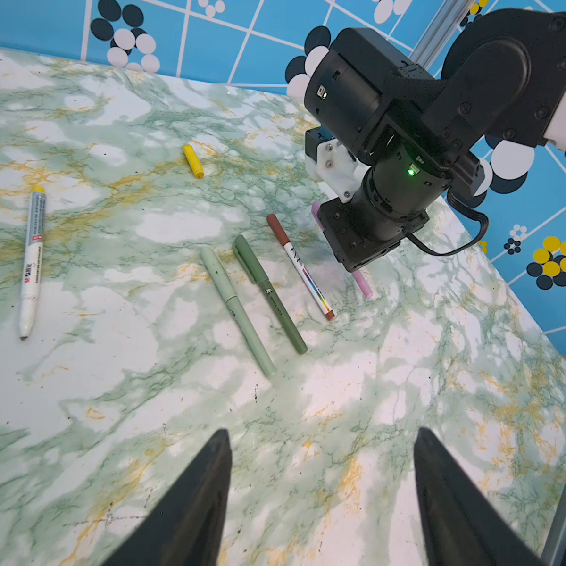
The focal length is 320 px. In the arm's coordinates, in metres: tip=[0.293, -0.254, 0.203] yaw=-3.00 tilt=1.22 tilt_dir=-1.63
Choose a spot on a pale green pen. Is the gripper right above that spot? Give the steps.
Pale green pen: at (209, 256)
Going straight down, the gripper lands at: (191, 506)
Gap right in the image ≈ -0.032 m (measured parallel to the ground, though from here the point appears right of the landing spot)
Gap up in the image ≈ 0.189 m
Image right, in the arm's axes = (cos(yaw), sin(yaw)) = (cos(-3.00), sin(-3.00)) = (-0.990, -0.141)
Image up, in the arm's axes = (-sin(yaw), cos(yaw)) = (0.141, -0.990)
Move = gap right × image right + gap up × image up = -0.032 × (-0.990, -0.141) + 0.189 × (0.141, -0.990) = (0.058, -0.183) m
Goal = tip + move = (0.293, -0.254) + (0.058, -0.183) = (0.351, -0.437) m
Distance to move = √(0.058² + (-0.183)²) = 0.192 m
Lined up (within 0.02 m)? 0.192 ≥ 0.02, so no
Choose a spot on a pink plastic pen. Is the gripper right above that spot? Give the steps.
Pink plastic pen: at (363, 281)
Going straight down, the gripper lands at: (191, 506)
Gap right in the image ≈ 0.149 m
Gap up in the image ≈ 0.213 m
Image right, in the arm's axes = (cos(yaw), sin(yaw)) = (cos(-3.00), sin(-3.00)) = (-0.990, -0.141)
Image up, in the arm's axes = (-sin(yaw), cos(yaw)) = (0.141, -0.990)
Move = gap right × image right + gap up × image up = 0.149 × (-0.990, -0.141) + 0.213 × (0.141, -0.990) = (-0.117, -0.232) m
Goal = tip + move = (0.293, -0.254) + (-0.117, -0.232) = (0.176, -0.486) m
Distance to move = √((-0.117)² + (-0.232)²) = 0.260 m
Lined up (within 0.02 m)? 0.260 ≥ 0.02, so no
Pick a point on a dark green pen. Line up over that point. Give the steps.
Dark green pen: at (246, 258)
Going straight down, the gripper lands at: (191, 506)
Gap right in the image ≈ 0.006 m
Gap up in the image ≈ 0.202 m
Image right, in the arm's axes = (cos(yaw), sin(yaw)) = (cos(-3.00), sin(-3.00)) = (-0.990, -0.141)
Image up, in the arm's axes = (-sin(yaw), cos(yaw)) = (0.141, -0.990)
Move = gap right × image right + gap up × image up = 0.006 × (-0.990, -0.141) + 0.202 × (0.141, -0.990) = (0.023, -0.201) m
Goal = tip + move = (0.293, -0.254) + (0.023, -0.201) = (0.316, -0.455) m
Distance to move = √(0.023² + (-0.201)²) = 0.202 m
Lined up before the move (within 0.02 m)? 0.202 ≥ 0.02, so no
